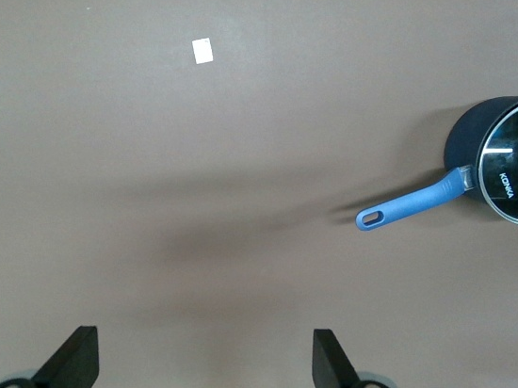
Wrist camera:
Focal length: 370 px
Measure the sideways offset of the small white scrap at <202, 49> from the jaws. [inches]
Close to 1.1 in to the left.
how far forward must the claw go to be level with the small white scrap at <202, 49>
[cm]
Estimated 36.3 cm.
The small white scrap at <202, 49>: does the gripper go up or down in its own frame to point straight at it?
The gripper should go up.
